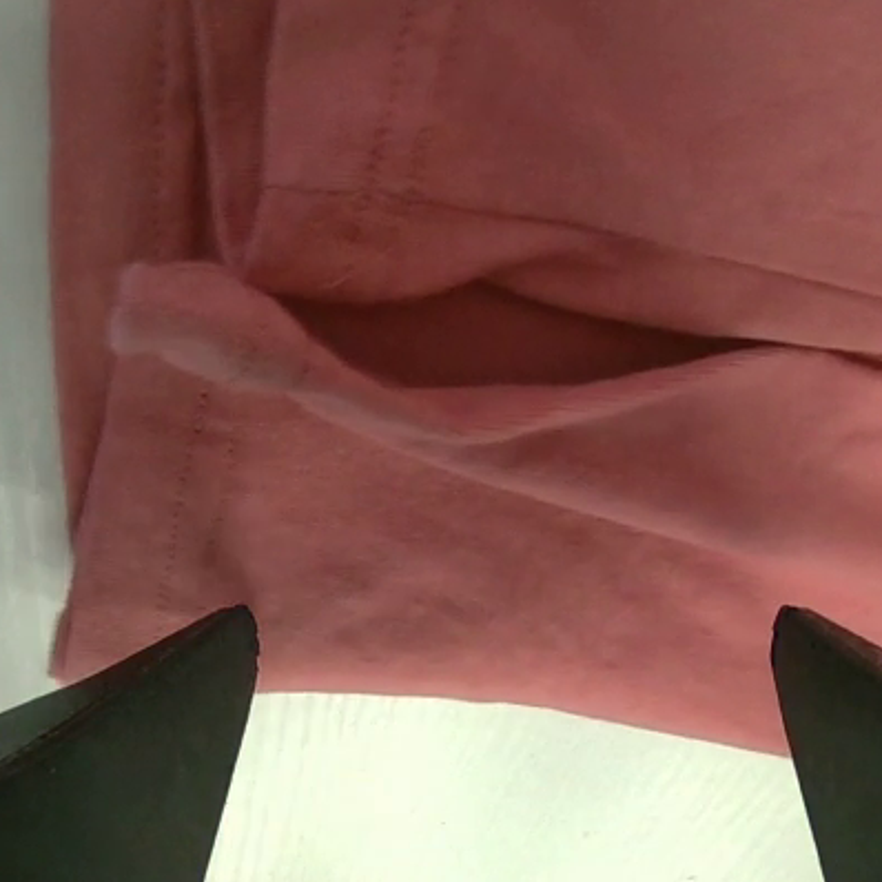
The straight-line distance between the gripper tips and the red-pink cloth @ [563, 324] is 0.054 m.
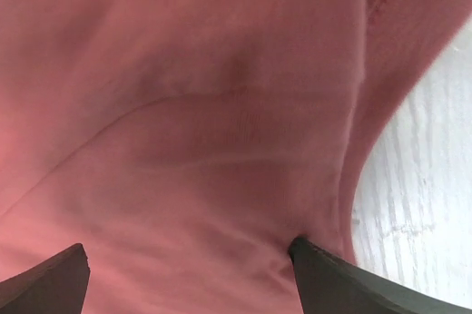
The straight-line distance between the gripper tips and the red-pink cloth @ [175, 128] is 0.050 m.
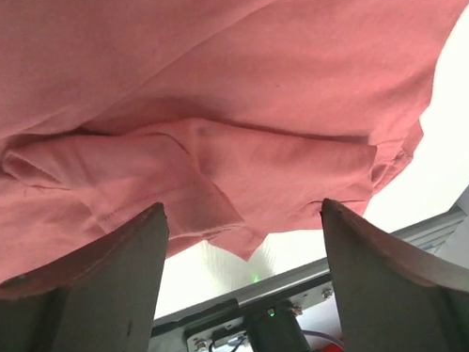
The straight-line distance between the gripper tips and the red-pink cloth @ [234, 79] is 0.066 m.
